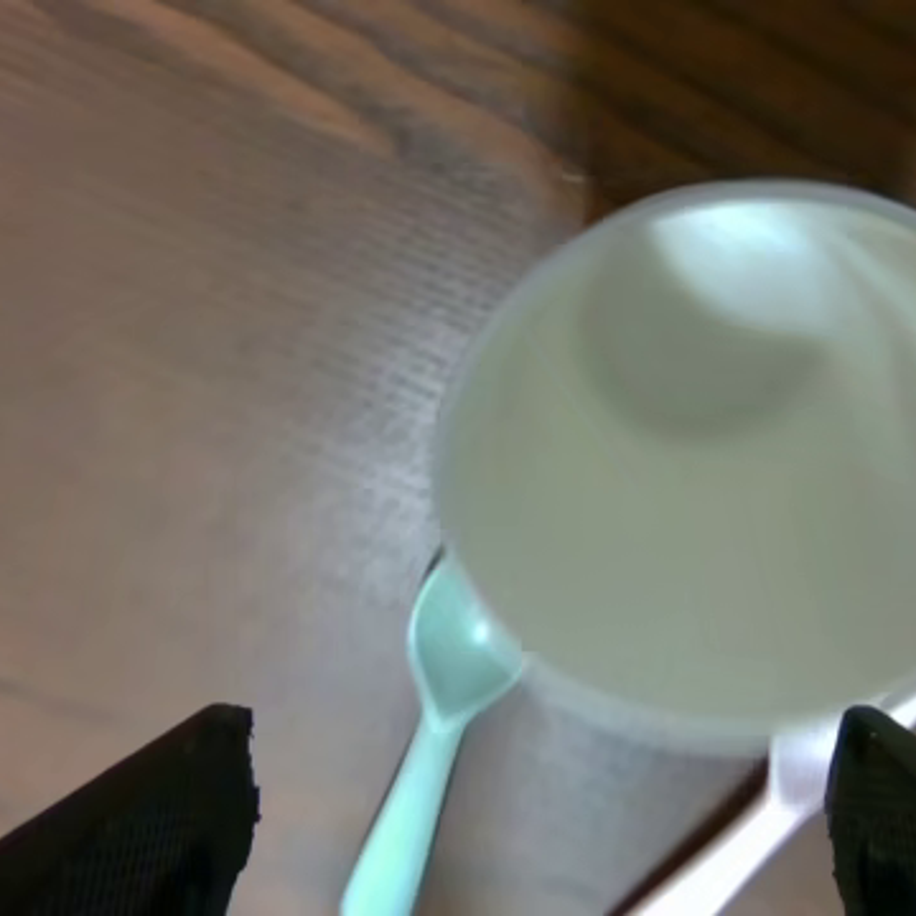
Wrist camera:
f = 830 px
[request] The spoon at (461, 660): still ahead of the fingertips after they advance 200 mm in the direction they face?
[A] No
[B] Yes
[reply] A
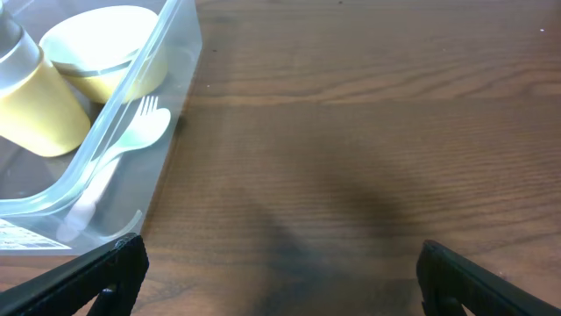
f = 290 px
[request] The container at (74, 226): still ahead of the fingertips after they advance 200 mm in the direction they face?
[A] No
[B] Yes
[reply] A
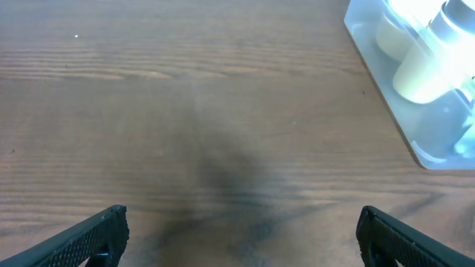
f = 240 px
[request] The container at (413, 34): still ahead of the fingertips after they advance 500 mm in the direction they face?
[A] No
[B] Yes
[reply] A
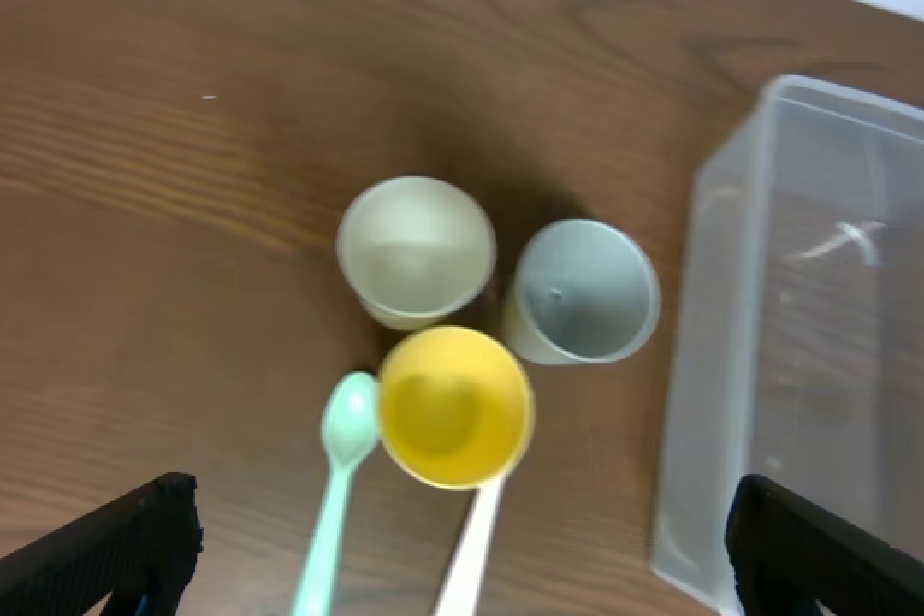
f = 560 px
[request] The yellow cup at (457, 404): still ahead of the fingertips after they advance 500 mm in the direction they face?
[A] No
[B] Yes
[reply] A
